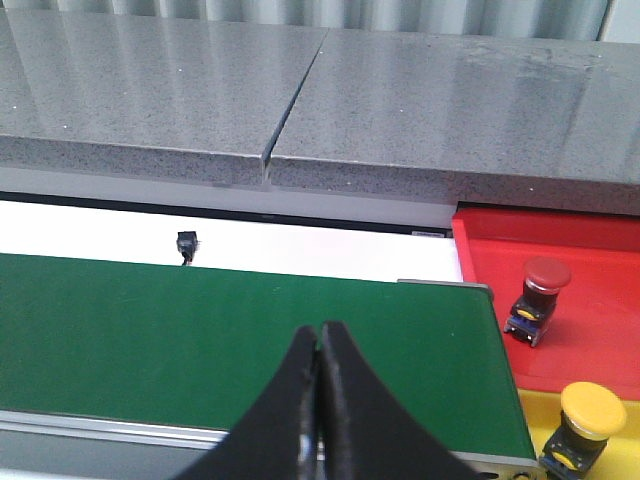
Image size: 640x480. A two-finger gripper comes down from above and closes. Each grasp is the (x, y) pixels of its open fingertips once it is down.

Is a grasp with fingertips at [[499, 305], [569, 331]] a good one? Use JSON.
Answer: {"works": false, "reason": "slips"}

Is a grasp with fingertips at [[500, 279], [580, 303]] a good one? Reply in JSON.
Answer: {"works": true}

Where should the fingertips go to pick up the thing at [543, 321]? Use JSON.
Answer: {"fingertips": [[503, 284], [574, 309]]}

